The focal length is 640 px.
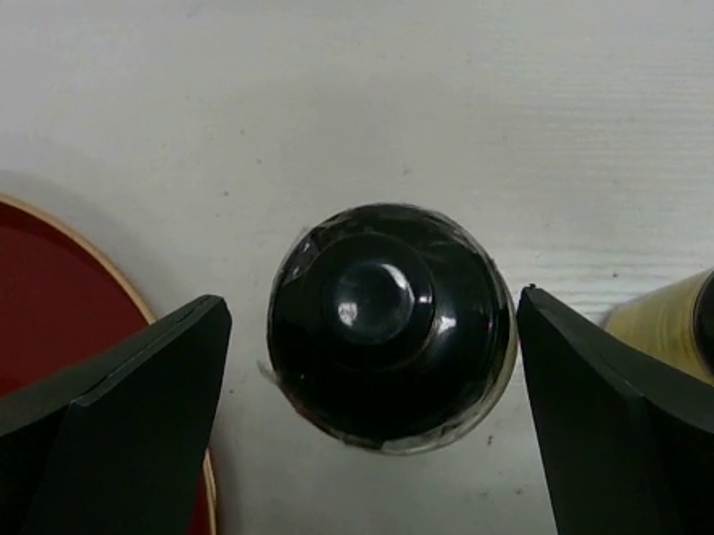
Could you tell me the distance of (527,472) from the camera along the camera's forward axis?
23.4 centimetres

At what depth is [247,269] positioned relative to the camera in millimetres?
268

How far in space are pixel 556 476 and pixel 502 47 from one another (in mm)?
204

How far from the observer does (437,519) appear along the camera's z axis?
0.775ft

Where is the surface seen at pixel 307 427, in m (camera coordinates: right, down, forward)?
(-0.019, 0.062, 0.251)

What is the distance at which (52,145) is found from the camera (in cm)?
29.6

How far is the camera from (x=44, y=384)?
98 mm

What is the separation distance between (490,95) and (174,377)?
19.7 centimetres

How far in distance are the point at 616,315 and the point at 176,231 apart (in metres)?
0.18

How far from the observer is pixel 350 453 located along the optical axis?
24.6 cm

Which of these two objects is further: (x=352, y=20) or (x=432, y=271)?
(x=352, y=20)

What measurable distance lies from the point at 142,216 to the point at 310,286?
0.595 feet

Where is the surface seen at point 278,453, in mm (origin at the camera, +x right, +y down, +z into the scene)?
(-30, 71, 251)

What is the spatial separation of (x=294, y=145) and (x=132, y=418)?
7.57 inches

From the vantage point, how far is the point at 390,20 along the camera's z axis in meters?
0.28

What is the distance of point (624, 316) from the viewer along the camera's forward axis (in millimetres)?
209

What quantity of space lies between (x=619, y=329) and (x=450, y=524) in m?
0.09

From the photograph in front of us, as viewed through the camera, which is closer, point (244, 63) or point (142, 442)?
point (142, 442)

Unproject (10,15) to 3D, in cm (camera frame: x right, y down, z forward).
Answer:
(-17.4, -12.6, 31.7)

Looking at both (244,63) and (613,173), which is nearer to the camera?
(613,173)

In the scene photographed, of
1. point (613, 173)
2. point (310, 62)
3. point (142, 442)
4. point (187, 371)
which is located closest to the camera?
point (142, 442)

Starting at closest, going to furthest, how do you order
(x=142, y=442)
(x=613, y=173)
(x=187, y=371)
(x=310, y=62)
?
(x=142, y=442) → (x=187, y=371) → (x=613, y=173) → (x=310, y=62)

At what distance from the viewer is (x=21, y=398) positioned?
0.09 metres
